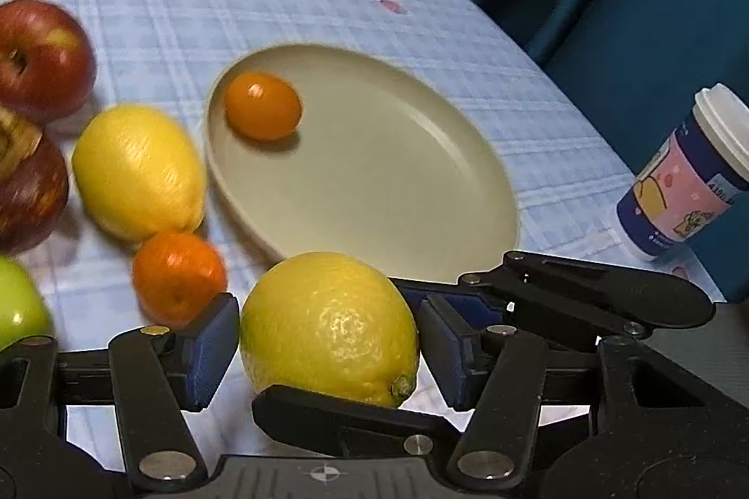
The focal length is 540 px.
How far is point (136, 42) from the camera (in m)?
0.300
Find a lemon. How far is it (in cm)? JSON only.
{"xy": [326, 323], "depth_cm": 13.1}
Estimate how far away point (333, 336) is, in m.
0.130
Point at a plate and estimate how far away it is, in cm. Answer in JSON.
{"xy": [386, 177], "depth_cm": 30.6}
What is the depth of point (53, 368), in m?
0.084
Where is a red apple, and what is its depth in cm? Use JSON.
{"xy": [32, 60], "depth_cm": 20.0}
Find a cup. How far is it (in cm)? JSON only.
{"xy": [719, 151], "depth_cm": 28.4}
